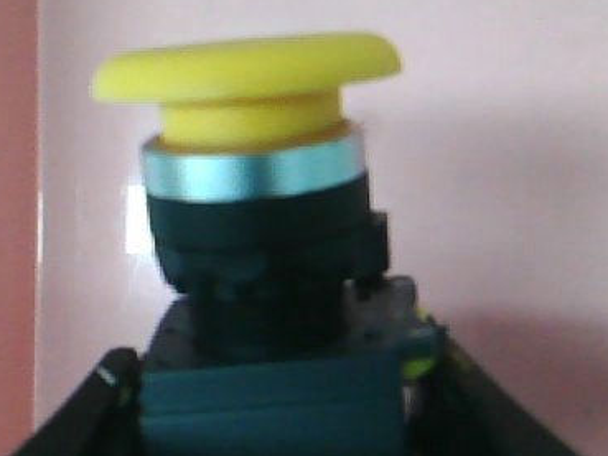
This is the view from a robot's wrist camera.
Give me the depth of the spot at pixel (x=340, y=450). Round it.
Around 10 cm.
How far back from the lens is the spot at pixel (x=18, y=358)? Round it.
The depth is 26 cm.
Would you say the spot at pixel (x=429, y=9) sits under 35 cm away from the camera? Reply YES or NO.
YES.
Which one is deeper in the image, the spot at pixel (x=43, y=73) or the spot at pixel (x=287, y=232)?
It would be the spot at pixel (x=43, y=73).
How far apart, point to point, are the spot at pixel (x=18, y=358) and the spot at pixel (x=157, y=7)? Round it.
Best guess: 12 cm.
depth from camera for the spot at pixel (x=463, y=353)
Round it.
I'd estimate 10 cm.
